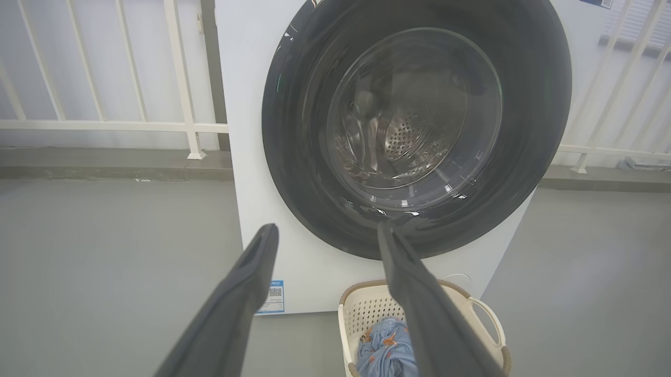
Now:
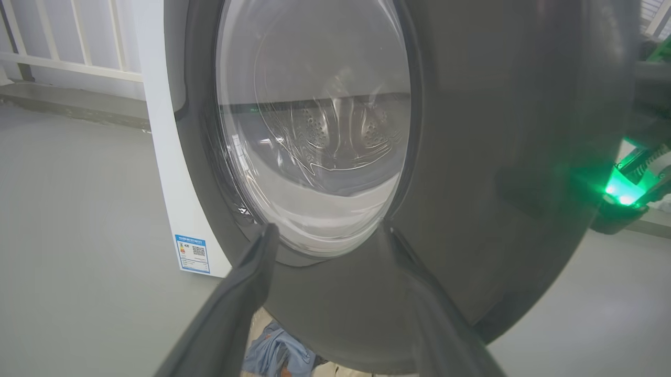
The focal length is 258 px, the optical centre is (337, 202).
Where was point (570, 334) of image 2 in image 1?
[595, 291]
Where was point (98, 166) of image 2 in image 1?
[107, 226]
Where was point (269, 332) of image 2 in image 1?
[369, 354]
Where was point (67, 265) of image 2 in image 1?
[128, 340]
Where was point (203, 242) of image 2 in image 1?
[281, 282]
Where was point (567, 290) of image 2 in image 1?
[577, 254]
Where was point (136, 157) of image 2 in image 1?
[144, 209]
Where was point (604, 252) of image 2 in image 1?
[590, 214]
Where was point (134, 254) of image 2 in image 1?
[194, 311]
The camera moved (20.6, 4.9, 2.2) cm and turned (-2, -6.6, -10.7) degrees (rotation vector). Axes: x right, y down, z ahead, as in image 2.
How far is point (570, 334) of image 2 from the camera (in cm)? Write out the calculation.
Same point in image 1: (595, 291)
Lens distortion: too large to triangulate
Depth ≈ 68.2 cm
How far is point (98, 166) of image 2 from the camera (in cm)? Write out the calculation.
Same point in image 1: (107, 226)
Lens distortion: too large to triangulate
Depth ≈ 94.2 cm
